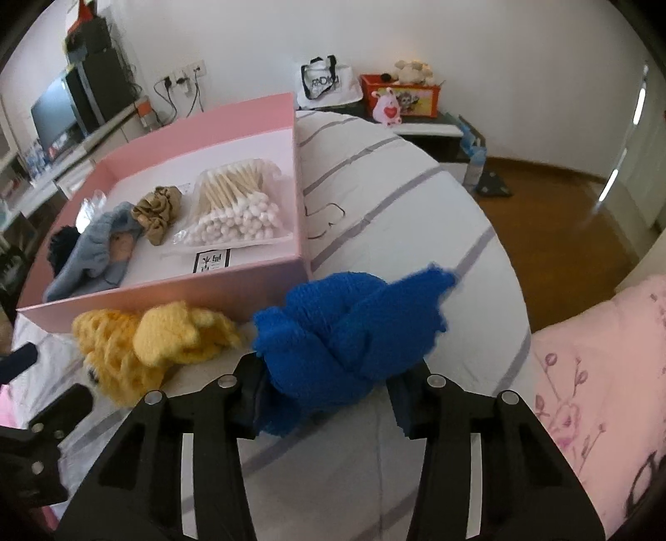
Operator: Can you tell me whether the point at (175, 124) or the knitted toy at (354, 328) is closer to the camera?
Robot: the knitted toy at (354, 328)
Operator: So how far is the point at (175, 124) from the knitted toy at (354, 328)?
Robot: roughly 320mm
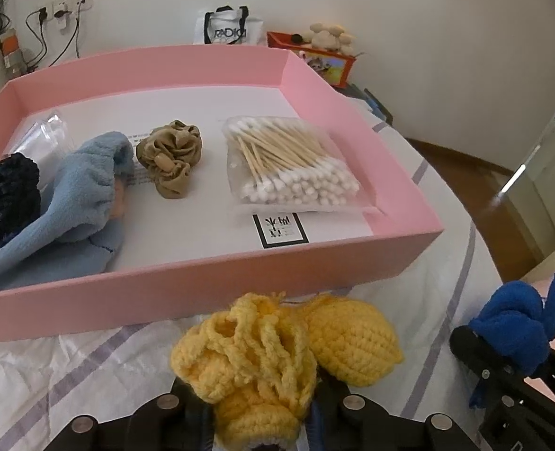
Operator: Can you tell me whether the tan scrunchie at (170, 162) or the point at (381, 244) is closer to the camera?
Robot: the point at (381, 244)
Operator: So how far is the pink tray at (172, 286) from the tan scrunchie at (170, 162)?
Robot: roughly 98mm
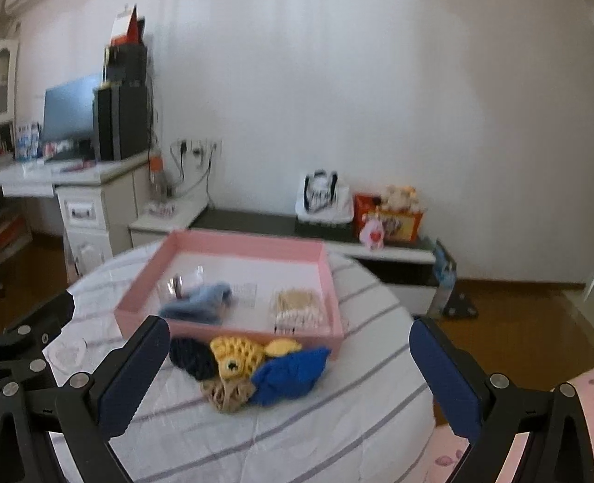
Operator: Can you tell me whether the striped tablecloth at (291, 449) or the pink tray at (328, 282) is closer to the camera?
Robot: the striped tablecloth
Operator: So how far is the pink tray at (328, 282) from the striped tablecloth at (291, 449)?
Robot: roughly 264mm
